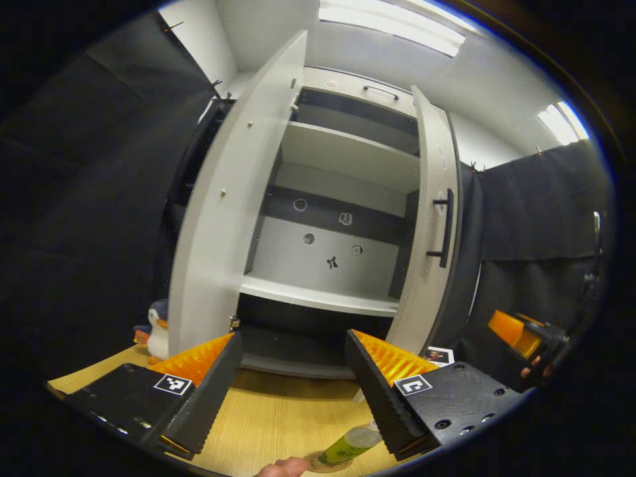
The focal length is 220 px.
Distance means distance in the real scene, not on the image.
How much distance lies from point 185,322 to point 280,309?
0.53 meters

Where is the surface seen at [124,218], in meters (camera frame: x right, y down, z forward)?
(-0.697, -0.086, 0.525)

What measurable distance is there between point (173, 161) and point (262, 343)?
92.9cm

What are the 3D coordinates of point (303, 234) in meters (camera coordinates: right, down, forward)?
(-0.045, -0.013, 0.667)

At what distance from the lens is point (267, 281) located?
50.9 centimetres

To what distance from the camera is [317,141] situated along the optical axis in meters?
0.50

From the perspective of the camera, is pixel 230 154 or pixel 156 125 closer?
pixel 230 154

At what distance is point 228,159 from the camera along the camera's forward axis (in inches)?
6.41

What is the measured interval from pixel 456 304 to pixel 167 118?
5.489 feet

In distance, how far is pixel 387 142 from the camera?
636mm

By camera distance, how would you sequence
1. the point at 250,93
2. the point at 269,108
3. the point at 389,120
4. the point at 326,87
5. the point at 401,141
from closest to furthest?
1. the point at 250,93
2. the point at 269,108
3. the point at 326,87
4. the point at 389,120
5. the point at 401,141

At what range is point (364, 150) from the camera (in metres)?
0.50

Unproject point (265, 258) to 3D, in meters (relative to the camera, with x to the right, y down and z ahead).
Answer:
(-0.164, 0.071, 0.653)

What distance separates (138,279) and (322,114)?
97.2 centimetres

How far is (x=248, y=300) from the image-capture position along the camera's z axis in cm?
61.8

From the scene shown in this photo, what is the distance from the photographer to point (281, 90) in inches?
10.26

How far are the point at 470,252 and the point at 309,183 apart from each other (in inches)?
33.88

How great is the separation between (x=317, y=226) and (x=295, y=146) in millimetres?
291

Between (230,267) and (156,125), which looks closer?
(230,267)

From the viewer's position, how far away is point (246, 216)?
29.4 centimetres

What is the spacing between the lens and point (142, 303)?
0.62 metres

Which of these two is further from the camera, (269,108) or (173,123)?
(173,123)

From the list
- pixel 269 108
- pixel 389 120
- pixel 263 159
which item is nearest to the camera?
pixel 269 108
